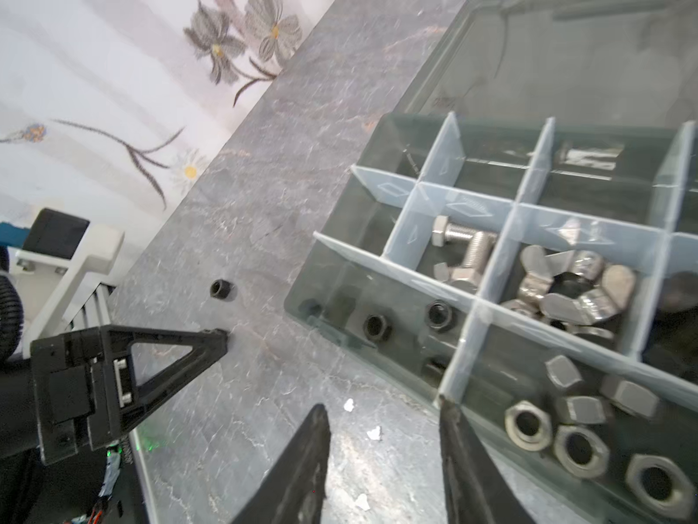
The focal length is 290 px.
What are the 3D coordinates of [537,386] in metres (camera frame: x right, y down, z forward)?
(0.121, 0.074, 0.179)

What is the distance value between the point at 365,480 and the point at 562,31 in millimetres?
409

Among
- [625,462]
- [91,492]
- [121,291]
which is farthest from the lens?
[121,291]

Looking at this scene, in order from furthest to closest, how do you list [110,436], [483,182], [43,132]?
[43,132]
[483,182]
[110,436]

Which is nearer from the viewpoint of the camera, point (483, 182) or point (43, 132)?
point (483, 182)

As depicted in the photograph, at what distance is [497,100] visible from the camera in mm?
268

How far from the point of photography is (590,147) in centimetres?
18.0

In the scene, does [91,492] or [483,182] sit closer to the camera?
[483,182]

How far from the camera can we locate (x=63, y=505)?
320 millimetres

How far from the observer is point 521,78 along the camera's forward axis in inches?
10.41

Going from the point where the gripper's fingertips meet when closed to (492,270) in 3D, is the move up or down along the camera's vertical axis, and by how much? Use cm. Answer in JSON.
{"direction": "up", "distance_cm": 4.2}

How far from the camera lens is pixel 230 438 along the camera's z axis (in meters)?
0.302

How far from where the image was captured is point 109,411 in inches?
7.84

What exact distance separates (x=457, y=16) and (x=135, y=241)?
0.611 meters

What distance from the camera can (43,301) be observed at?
22.1 centimetres

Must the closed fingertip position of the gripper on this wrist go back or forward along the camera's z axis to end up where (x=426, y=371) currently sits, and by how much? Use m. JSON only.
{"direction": "forward", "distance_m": 0.104}

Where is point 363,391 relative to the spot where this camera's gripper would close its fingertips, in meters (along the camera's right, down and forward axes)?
(0.003, 0.051, 0.150)

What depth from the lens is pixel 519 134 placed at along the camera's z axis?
206 mm

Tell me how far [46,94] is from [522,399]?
639 mm

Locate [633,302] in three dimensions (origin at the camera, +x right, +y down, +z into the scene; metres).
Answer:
(0.161, 0.022, 0.151)

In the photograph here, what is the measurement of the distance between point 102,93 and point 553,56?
0.587 meters

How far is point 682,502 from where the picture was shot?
12.4cm

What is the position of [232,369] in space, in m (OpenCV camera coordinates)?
(-0.121, 0.106, 0.334)

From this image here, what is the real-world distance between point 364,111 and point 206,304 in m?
0.305

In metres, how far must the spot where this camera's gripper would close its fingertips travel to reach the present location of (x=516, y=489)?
0.142

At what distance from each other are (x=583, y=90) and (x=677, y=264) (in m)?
0.170

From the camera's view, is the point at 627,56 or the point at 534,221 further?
the point at 627,56
